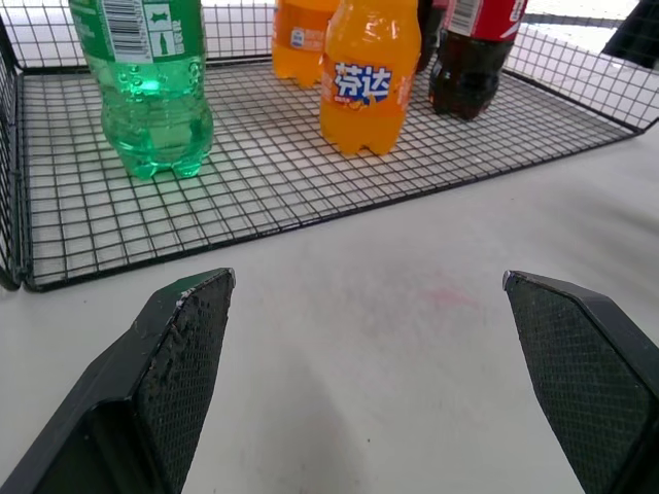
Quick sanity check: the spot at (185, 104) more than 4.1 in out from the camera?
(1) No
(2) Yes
2

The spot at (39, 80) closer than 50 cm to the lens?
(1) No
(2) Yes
2

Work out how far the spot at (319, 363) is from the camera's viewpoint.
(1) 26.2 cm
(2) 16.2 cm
2

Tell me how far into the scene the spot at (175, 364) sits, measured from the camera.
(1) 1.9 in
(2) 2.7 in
2

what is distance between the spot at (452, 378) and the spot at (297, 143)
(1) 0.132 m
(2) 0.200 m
2

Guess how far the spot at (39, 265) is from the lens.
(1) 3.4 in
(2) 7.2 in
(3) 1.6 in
2

